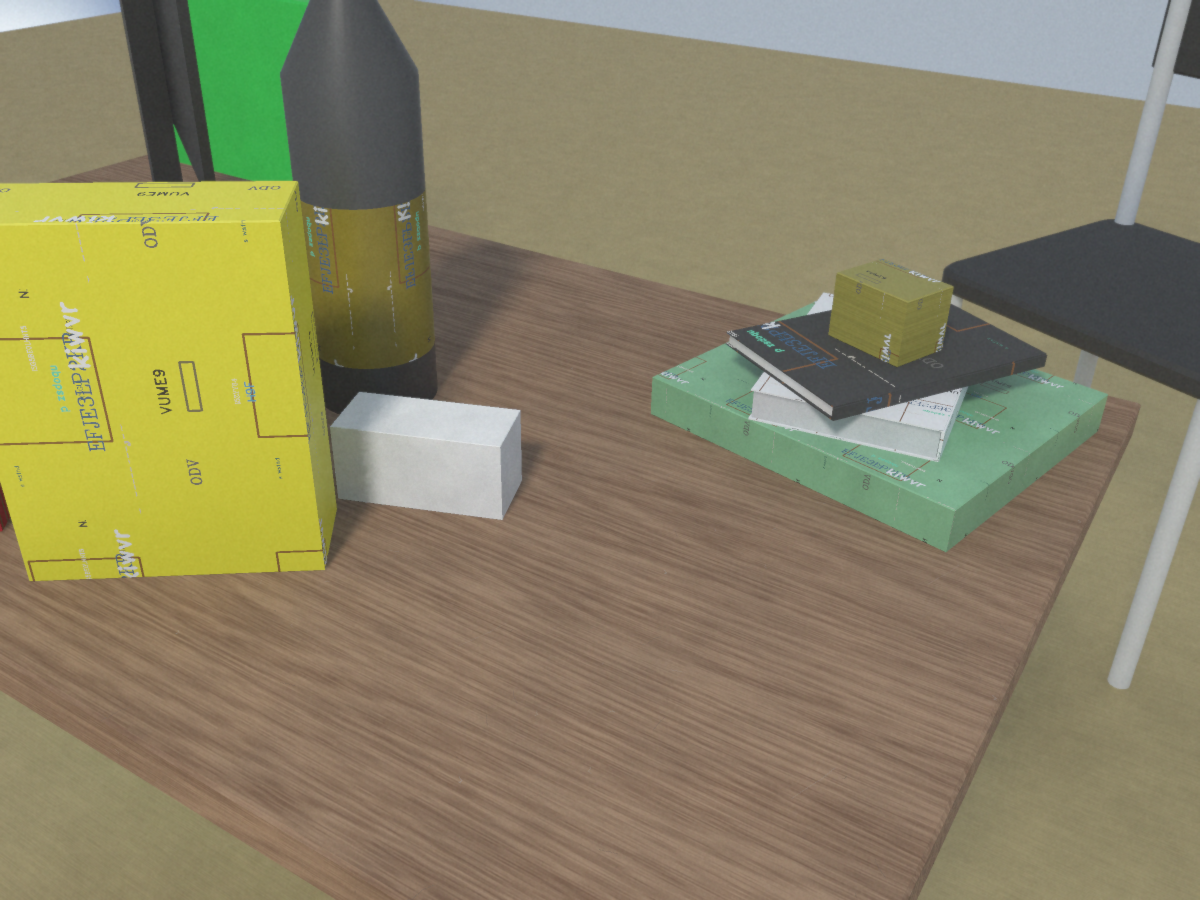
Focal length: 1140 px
Checking the surface at x=598, y=184 against the book near x=871, y=379, the one with less depth is the book near x=871, y=379.
From where the picture was taken, the box near x=161, y=381 is about 59.2 cm away.
Going straight from the block near x=428, y=454 to the box near x=161, y=381 covers 16.6 cm.
